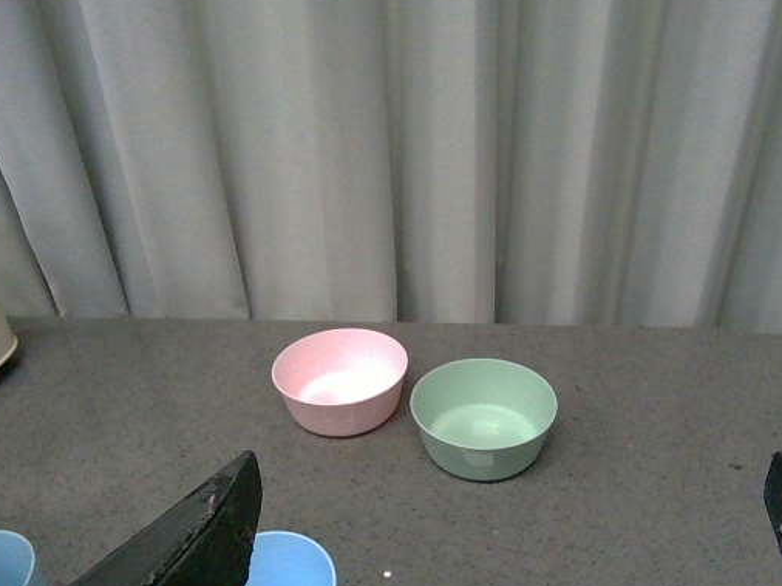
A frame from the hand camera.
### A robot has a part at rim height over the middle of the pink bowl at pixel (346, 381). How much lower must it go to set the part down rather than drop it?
about 4.5 centimeters

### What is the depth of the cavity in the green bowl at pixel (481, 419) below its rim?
about 4.5 centimeters

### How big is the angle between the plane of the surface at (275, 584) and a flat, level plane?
about 83°

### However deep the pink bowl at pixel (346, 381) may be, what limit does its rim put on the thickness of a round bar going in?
about 11.5 centimeters

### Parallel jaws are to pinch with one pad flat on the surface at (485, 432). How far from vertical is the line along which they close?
about 6°

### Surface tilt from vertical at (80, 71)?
about 2°

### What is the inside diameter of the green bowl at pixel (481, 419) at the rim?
about 11.3 centimeters

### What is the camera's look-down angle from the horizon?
about 26°

